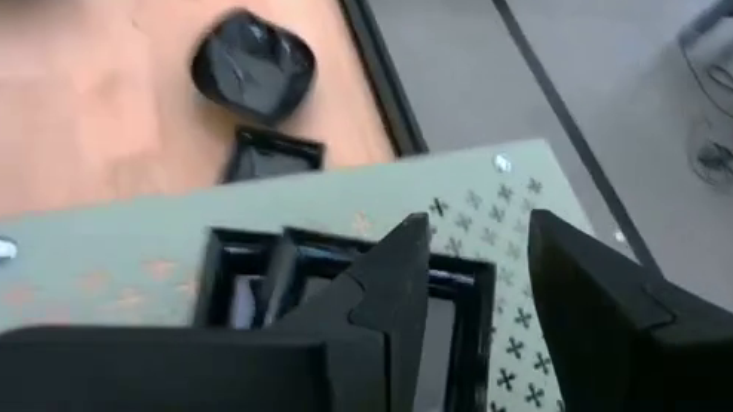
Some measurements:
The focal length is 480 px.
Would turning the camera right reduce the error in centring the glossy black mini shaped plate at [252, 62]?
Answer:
no
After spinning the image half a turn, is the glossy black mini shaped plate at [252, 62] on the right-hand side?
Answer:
yes
